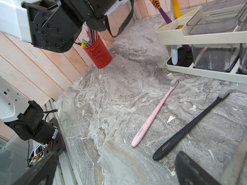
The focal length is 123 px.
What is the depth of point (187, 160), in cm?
8.1
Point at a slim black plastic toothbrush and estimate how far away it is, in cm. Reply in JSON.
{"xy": [190, 127], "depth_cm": 22.8}
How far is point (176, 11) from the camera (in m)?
0.285
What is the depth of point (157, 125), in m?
0.270
